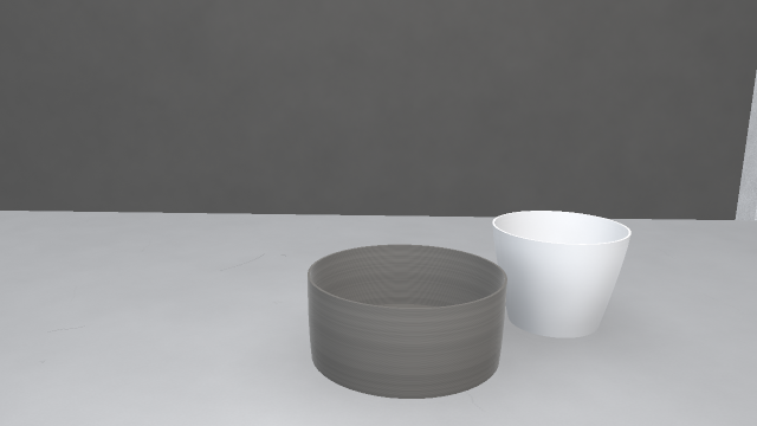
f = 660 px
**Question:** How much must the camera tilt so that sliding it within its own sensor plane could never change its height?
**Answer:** 77 degrees

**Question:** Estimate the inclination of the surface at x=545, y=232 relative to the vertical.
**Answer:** 10 degrees

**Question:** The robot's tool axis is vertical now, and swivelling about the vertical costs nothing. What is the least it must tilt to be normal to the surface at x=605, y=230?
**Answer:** 82 degrees

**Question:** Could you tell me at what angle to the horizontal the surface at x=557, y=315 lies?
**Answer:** 76 degrees

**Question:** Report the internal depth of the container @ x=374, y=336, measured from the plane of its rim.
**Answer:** 0.029 m

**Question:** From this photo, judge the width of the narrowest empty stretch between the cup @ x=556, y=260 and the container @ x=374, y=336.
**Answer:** 0.011 m

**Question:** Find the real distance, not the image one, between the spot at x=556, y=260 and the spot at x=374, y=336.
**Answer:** 0.092 m

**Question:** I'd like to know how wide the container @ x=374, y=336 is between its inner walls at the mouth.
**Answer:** 0.080 m

